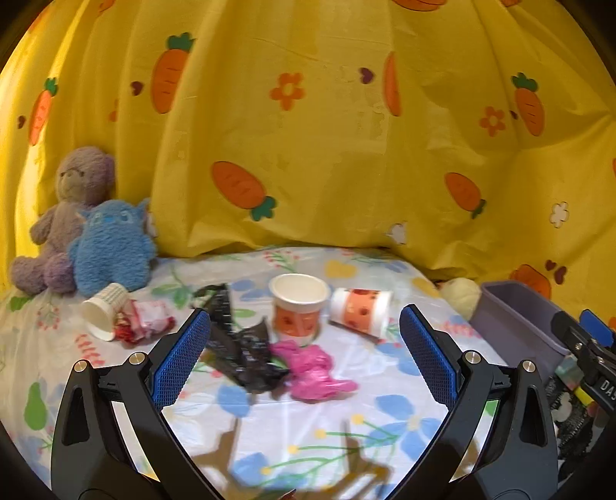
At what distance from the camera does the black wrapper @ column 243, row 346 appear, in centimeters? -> 21.7 centimeters
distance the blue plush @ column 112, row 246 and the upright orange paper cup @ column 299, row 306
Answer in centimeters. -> 35.2 centimeters
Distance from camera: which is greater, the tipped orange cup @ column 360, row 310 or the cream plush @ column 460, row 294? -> the cream plush
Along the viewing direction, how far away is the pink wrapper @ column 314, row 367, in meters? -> 0.211 meters
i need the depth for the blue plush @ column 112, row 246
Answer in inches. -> 12.4 inches
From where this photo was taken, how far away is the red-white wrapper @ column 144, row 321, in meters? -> 0.241 meters
